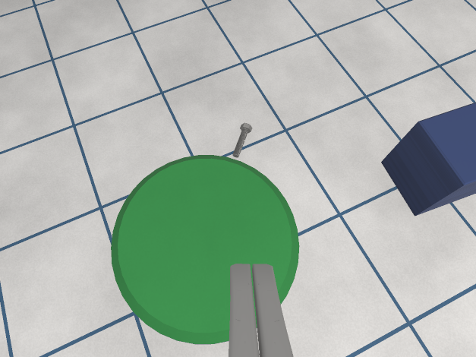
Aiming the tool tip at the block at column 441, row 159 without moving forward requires 3.6 in to the right and 0.5 in up.
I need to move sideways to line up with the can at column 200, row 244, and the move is 0.8 in to the left.
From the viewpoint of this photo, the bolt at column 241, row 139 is 8.6 in away.
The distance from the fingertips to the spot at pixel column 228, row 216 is 1.6 in.
